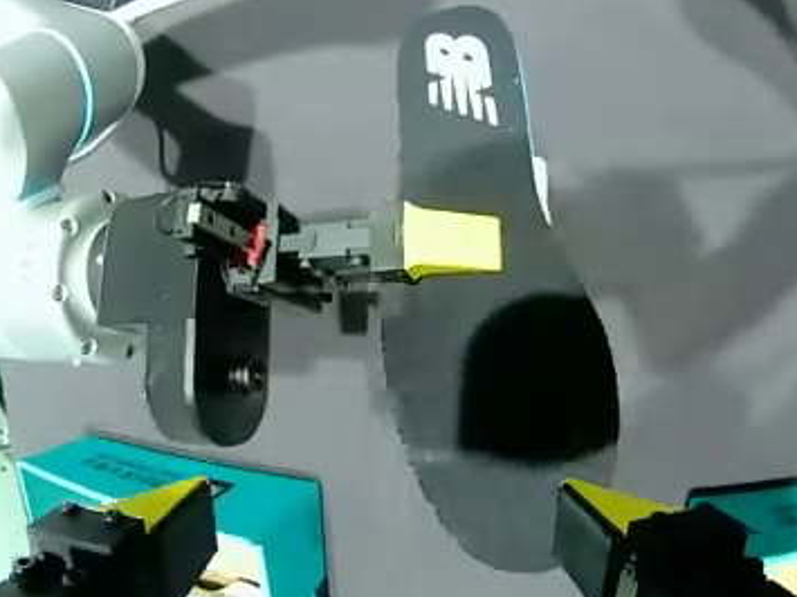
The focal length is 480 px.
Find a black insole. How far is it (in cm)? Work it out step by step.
Location: (499, 357)
Endpoints: (382, 319), (571, 269)
Span in the image = sqrt((571 - 382)^2 + (319 - 269)^2) = 196 px
Real span: about 7.7 cm
Depth = focal length * real span / span in the image = 480 * 7.7 / 196 = 18.9 cm
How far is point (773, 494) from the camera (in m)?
0.367
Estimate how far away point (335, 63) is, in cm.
45.7
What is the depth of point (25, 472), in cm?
42.1
